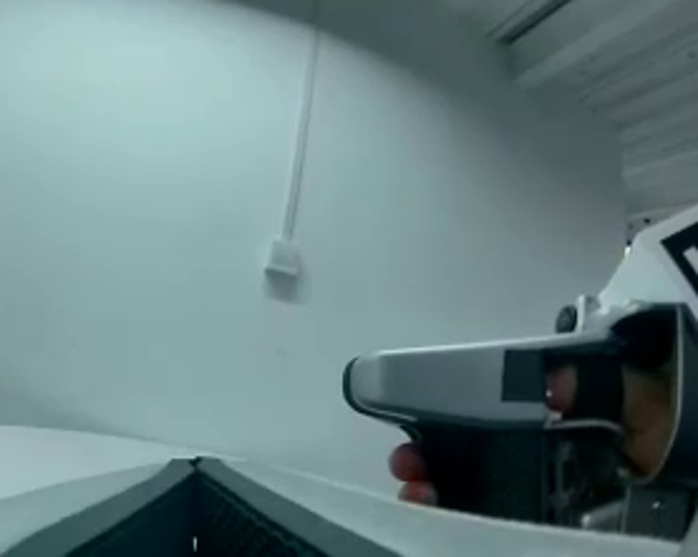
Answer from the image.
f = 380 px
What's the camera depth reading for the surface at (394, 374)? Tell me briefly. Answer: That's 0.167 meters.
Please tell me the depth of the surface at (238, 296) as seen from the camera. Tell me briefly. Answer: Around 1.025 meters.
Quick one: depth of the surface at (71, 321)? Tell me briefly. Answer: It's 0.792 meters away.
I want to know how far the surface at (238, 296) is from the surface at (147, 132). Tell me briefly. Answer: I'd say 0.540 meters.
What distance is the surface at (86, 399) from the camera at? Tell me briefly. Answer: Depth: 0.801 meters.
Would you say the surface at (66, 134) lies more than 0.35 meters from where the camera is? Answer: Yep
